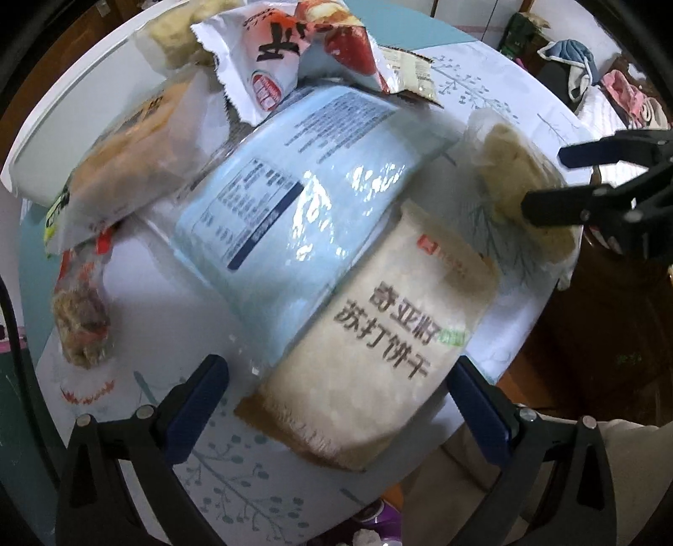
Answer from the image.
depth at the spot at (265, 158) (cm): 11.1
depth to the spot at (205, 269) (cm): 10.8
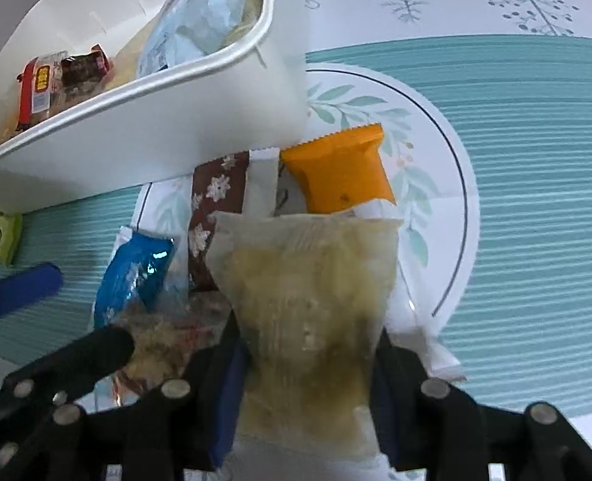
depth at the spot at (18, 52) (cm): 27.8
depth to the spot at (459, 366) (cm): 13.9
